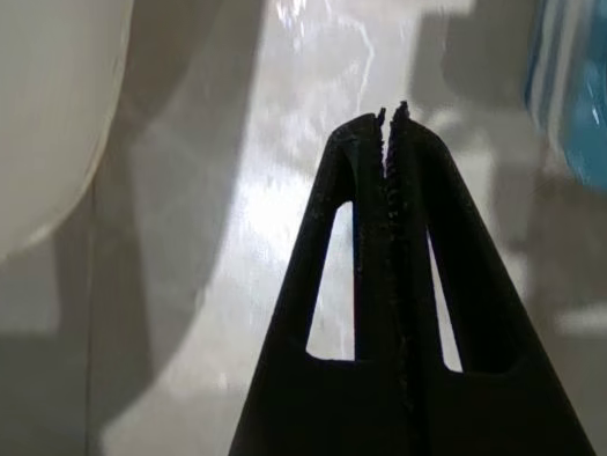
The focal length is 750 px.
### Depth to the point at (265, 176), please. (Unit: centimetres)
Roughly 50.2 cm from the viewpoint.

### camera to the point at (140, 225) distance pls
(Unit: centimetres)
Roughly 52.8 cm from the viewpoint.

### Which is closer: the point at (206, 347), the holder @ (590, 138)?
The holder @ (590, 138) is closer to the camera.

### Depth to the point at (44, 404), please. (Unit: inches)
I'd estimate 24.3 in.

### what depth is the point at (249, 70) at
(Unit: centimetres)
It's roughly 47.4 cm from the lens.

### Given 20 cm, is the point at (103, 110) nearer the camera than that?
No.

